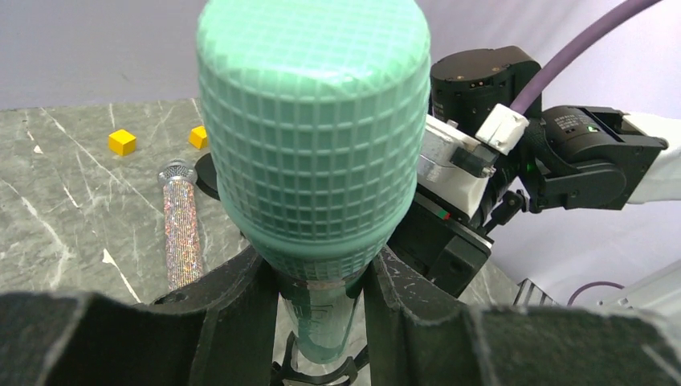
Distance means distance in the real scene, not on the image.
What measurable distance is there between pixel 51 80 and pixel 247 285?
0.598 m

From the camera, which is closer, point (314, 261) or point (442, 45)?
point (314, 261)

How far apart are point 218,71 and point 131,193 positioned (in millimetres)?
495

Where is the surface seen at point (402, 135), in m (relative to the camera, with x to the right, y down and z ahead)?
(0.011, -0.010, 0.060)

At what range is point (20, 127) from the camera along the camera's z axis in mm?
465

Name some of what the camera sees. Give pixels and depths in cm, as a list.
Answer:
- glittery microphone (181,229): 41.9 cm

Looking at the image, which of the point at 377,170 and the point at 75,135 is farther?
the point at 75,135

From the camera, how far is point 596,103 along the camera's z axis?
595mm

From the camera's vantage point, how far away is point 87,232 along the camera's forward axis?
403 mm

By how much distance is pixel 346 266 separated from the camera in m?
0.085

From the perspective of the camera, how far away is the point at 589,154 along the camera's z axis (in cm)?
23.8

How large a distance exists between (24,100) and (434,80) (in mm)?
572

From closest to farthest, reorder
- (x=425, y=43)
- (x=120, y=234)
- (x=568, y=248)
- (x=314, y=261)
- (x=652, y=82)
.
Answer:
(x=425, y=43) < (x=314, y=261) < (x=120, y=234) < (x=652, y=82) < (x=568, y=248)

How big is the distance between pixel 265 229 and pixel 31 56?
592 mm

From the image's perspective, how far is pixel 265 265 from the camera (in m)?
0.106

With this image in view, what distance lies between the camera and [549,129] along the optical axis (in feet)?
0.866

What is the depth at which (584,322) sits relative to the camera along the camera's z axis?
33 millimetres

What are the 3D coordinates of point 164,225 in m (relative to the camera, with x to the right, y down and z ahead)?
(-0.232, 0.040, 0.456)
